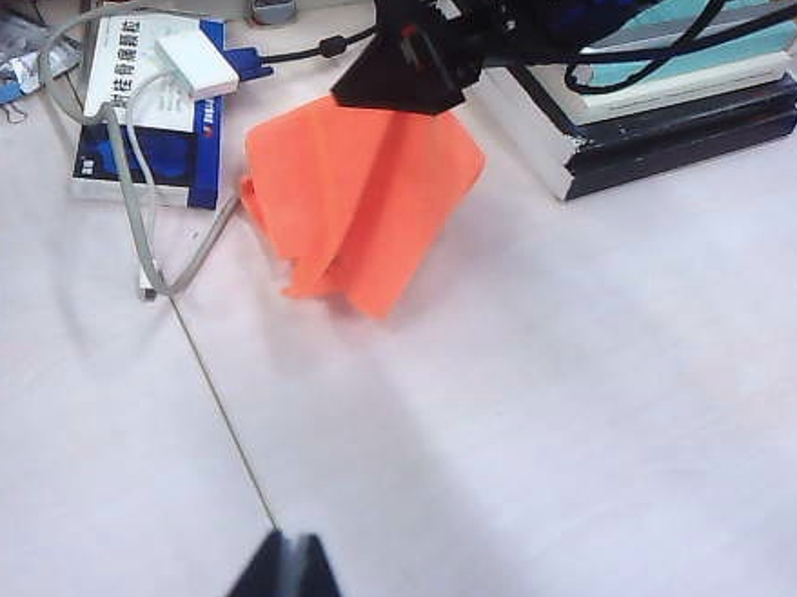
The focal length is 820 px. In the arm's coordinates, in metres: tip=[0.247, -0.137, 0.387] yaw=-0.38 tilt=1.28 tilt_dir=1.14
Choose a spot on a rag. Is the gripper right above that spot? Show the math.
Rag: at (358, 202)
Spot straight below the gripper: below the image
Gap right in the image: about 0.045 m
Gap up in the image: about 0.338 m
Image right, in the arm's axes = (cos(yaw), sin(yaw)) = (cos(-0.38), sin(-0.38)) = (0.929, -0.371)
Image up, in the arm's axes = (-sin(yaw), cos(yaw)) = (0.371, 0.929)
Move = gap right * image right + gap up * image up = 0.045 * (0.929, -0.371) + 0.338 * (0.371, 0.929) = (0.167, 0.297) m
Goal = tip + move = (0.247, -0.137) + (0.167, 0.297) = (0.414, 0.160) m
Distance to move = sqrt(0.167^2 + 0.297^2) = 0.341 m
Lined up (within 0.02 m)? 0.341 >= 0.02, so no
